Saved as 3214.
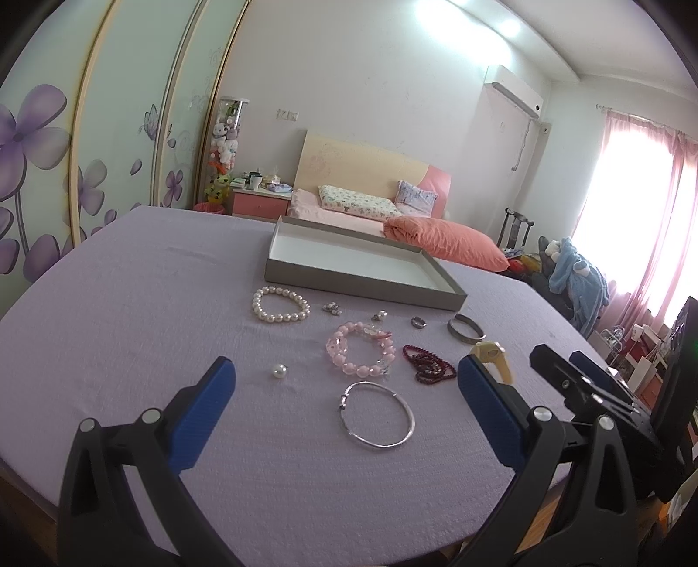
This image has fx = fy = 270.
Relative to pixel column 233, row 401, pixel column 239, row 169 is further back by 1.84 meters.
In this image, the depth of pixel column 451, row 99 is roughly 2.04 meters.
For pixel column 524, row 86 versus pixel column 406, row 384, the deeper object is pixel column 524, row 86.
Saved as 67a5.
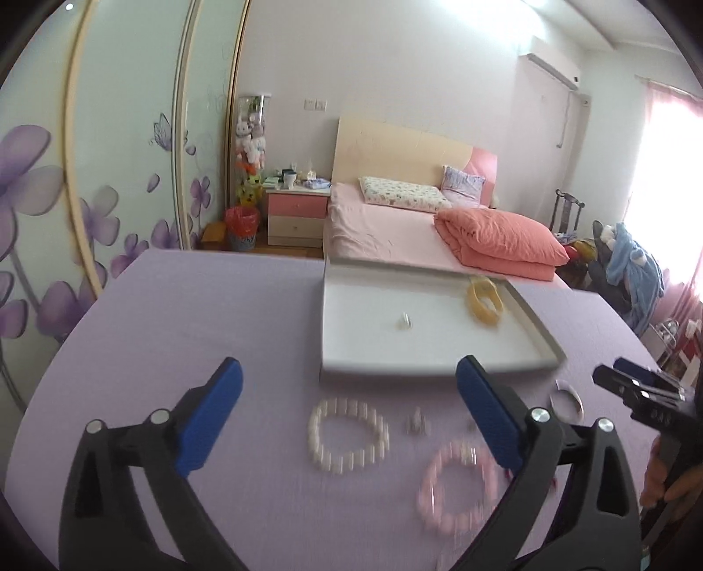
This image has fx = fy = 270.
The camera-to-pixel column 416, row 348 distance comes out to 0.31 meters.
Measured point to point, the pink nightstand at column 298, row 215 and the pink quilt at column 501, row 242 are 1.37 meters apart.
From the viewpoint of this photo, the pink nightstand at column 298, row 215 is 1.89 meters away.
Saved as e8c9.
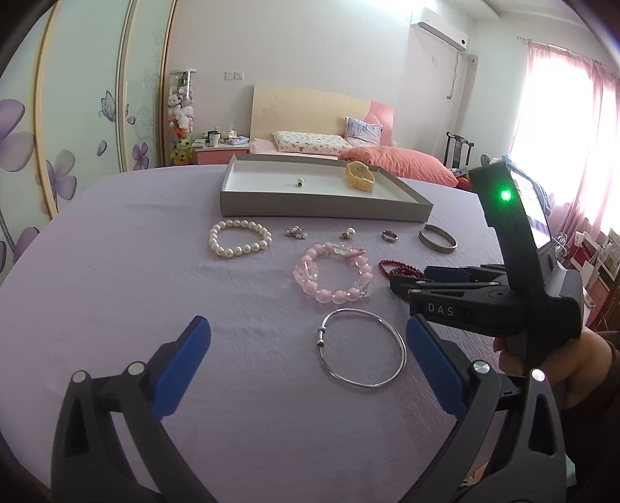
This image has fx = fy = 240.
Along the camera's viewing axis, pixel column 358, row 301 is 0.20 meters out.
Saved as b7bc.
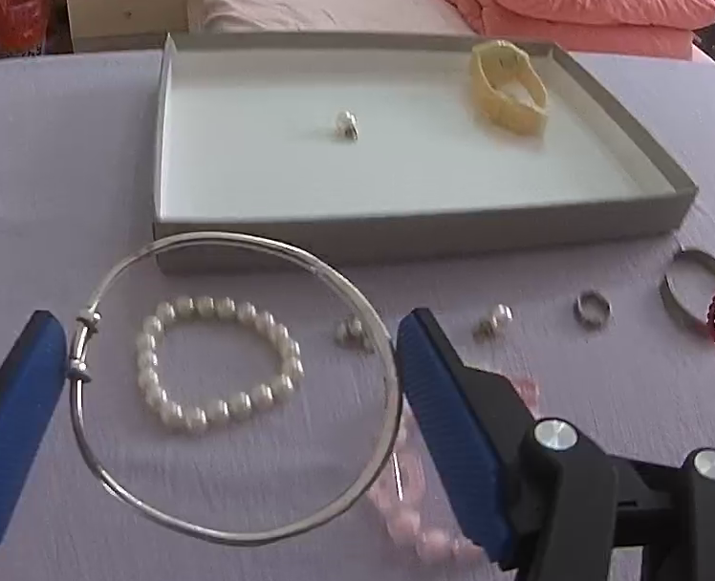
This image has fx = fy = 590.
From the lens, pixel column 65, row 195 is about 0.30 meters away.
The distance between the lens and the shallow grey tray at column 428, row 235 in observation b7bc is 0.29 meters.
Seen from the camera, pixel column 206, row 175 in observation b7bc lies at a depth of 0.32 meters.
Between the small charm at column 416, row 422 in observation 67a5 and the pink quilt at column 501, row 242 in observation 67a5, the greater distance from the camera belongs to the pink quilt.
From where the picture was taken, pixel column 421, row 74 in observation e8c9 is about 1.96 meters away.
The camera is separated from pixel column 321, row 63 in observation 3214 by 1.70 meters.
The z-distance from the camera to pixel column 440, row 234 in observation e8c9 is 0.34 meters.
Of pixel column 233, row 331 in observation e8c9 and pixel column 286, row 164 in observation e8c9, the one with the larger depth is pixel column 286, row 164 in observation e8c9.
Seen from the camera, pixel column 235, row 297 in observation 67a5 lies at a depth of 0.33 meters.
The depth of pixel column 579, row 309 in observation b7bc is 0.29 meters.
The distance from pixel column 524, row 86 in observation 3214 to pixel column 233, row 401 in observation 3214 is 3.52 meters.
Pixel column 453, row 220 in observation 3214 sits 2.73 meters from the camera.
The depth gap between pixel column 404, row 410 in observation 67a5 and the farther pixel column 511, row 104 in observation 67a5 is 1.53 meters.
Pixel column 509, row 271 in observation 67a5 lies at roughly 1.20 meters from the camera.
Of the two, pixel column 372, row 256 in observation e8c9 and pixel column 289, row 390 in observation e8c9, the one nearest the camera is pixel column 289, row 390 in observation e8c9.
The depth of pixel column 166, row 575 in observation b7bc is 0.18 meters.
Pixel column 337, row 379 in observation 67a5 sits 0.24 meters from the camera.
